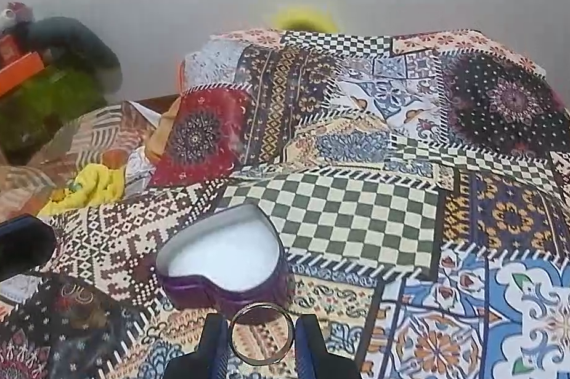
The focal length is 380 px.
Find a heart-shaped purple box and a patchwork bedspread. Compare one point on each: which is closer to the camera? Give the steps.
Heart-shaped purple box: pixel (228, 263), depth ~ 28.7 cm
Patchwork bedspread: pixel (429, 189), depth ~ 33.1 cm
Depths: 28.7 < 33.1
Closer to the camera: heart-shaped purple box
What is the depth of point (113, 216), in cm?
39.9
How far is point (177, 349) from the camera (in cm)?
25.5
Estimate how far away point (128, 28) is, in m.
1.49
